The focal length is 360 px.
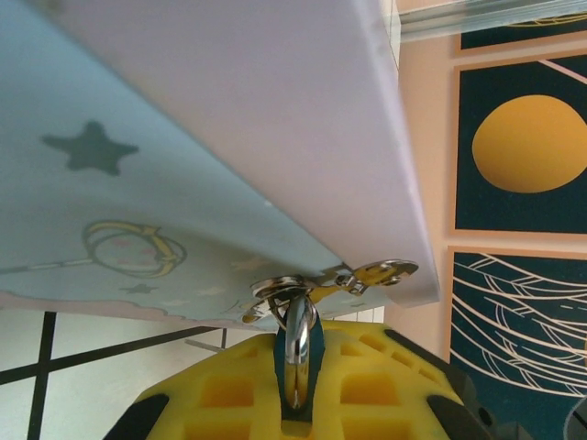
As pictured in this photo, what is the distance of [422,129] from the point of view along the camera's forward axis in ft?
2.319

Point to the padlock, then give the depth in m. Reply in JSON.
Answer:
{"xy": [314, 353], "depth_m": 0.078}

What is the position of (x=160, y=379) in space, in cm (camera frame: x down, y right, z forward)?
(7.0, -5.8, 16.1)

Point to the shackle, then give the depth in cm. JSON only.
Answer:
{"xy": [297, 338], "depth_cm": 7.1}

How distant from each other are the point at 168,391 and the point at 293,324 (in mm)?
26

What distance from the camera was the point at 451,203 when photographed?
67.1cm

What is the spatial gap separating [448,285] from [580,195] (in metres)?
0.258

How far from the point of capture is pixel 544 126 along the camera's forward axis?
62.6cm

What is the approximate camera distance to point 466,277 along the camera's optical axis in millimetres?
647

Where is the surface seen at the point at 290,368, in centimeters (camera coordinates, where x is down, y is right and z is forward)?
(2.8, 0.0, 7.0)

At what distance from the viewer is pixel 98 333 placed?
132 mm

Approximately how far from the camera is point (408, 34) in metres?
0.727

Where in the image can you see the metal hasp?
[366, 273]

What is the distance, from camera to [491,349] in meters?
0.619

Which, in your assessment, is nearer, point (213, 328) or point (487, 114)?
point (213, 328)

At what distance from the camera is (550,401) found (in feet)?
1.896

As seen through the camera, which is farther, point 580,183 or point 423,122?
point 423,122

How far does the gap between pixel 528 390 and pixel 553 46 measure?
595mm

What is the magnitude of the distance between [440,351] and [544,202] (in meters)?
0.315

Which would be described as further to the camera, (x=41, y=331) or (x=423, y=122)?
(x=423, y=122)
